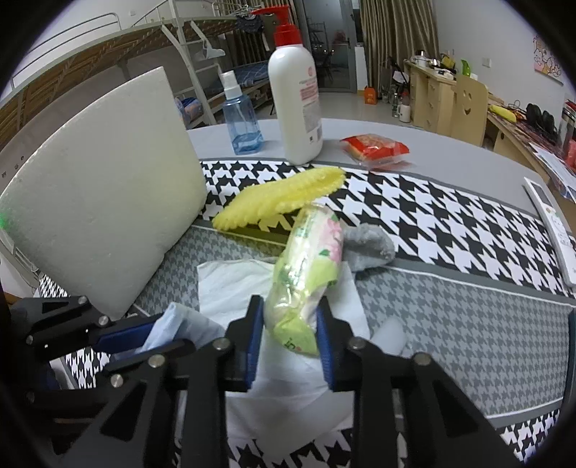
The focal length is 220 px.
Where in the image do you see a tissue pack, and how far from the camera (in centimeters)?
(310, 266), 11.1 centimeters

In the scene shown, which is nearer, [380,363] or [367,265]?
[380,363]

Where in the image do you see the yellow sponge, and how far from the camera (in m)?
(281,196), 0.143 m

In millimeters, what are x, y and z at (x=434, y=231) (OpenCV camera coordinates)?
(131, -12, 167)

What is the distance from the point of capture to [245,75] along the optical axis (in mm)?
2429

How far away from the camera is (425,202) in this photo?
0.623ft

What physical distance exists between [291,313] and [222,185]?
210mm

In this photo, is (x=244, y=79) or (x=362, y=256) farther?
(x=244, y=79)

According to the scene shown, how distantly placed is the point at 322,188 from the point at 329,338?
0.297ft

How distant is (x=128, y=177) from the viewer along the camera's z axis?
13.4 cm

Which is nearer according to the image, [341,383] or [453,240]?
[341,383]

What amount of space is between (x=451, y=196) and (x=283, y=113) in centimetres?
20.5

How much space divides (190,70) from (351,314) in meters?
1.95

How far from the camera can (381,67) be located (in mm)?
2142

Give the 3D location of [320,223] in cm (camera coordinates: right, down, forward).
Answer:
(1.8, -1.2, 12.3)

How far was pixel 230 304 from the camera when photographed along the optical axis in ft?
0.47

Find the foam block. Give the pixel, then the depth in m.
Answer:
(104, 187), 0.118 m

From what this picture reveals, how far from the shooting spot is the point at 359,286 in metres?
0.15

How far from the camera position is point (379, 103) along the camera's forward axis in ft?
8.14

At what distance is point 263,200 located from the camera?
15.5cm
